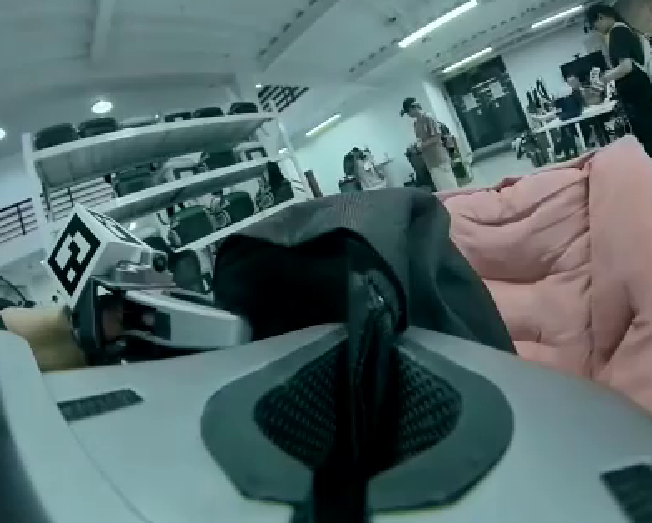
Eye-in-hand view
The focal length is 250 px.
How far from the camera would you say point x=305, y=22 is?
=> That's 6.6 ft.
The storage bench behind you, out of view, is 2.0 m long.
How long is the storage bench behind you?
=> The storage bench is 2.0 m long.
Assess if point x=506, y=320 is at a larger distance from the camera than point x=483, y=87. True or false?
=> false
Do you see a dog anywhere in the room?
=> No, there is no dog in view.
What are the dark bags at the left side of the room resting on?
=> The dark bags are on the white shelves.
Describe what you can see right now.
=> A black fabric item is close in front of the gripper, with a padded pink item to the right, shelves of dark bags to the left and people standing in a bright room behind.
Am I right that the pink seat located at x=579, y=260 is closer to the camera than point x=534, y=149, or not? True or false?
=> true
